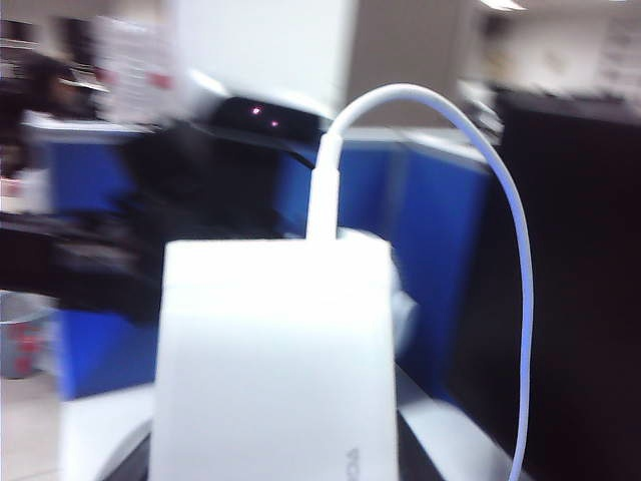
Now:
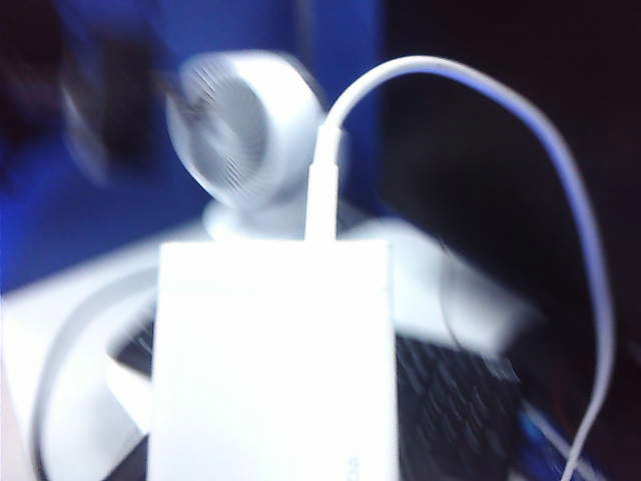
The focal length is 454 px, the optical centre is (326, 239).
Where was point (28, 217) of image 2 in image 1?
[123, 332]
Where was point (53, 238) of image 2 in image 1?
[136, 354]
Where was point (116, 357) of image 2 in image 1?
out of view
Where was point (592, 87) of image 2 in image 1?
out of view
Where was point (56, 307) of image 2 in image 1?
[119, 420]
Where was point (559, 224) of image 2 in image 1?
[620, 463]
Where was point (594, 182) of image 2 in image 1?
out of view
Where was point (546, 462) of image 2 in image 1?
out of view
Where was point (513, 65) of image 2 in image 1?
[586, 315]
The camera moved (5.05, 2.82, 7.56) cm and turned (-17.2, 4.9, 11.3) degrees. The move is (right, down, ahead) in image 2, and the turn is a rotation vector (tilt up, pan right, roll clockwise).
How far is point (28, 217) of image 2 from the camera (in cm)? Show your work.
In image 1: (123, 332)
Lens distortion: small
Without the rotation = (123, 332) rotated by (17.2, -4.9, -11.3) degrees = (91, 238)
Disparity in x = 91 - 28 = 63 px
Pixels from centre = 91 - 326 = -235 px
Depth = (focal length * move right - pixels from centre * move ahead) / disparity = (454 * 5.05 - (-235) * 7.56) / 63 = (2292.7 - (-1776.6)) / 63 = 4069.3 / 63 = 64.6 cm
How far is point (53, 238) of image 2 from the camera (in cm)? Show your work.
In image 1: (136, 354)
Lens distortion: small
Without the rotation = (136, 354) rotated by (17.2, -4.9, -11.3) degrees = (111, 256)
Disparity in x = 111 - 53 = 58 px
Pixels from centre = 111 - 326 = -215 px
Depth = (focal length * move right - pixels from centre * move ahead) / disparity = (454 * 5.05 - (-215) * 7.56) / 58 = (2292.7 - (-1625.4)) / 58 = 3918.1 / 58 = 67.6 cm
